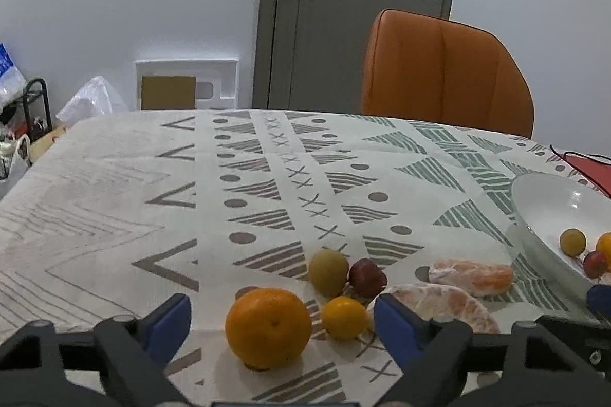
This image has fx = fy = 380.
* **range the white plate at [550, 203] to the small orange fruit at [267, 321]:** 32.7 centimetres.
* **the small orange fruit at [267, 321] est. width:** 4.2 centimetres.
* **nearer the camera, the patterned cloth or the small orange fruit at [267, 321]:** The small orange fruit.
